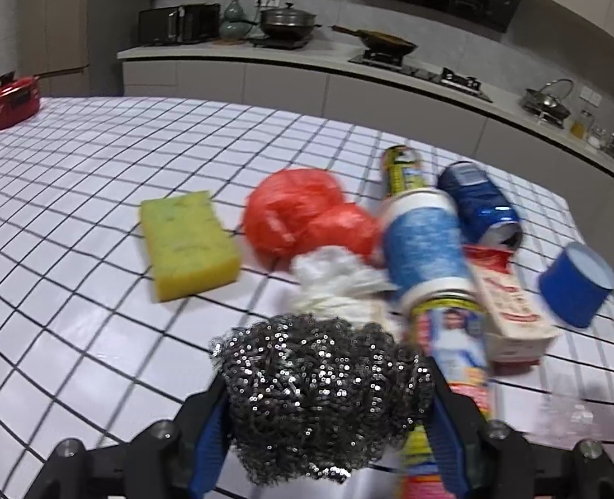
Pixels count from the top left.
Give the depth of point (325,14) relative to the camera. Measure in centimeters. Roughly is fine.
Approximately 171 centimeters
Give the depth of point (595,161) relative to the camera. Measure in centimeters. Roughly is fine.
Approximately 125 centimeters
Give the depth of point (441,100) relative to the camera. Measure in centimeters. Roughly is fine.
Approximately 138 centimeters
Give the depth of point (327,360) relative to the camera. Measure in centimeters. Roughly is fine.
Approximately 9 centimeters
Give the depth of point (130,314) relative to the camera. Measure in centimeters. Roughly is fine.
Approximately 21 centimeters
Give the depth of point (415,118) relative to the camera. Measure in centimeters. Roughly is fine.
Approximately 147 centimeters
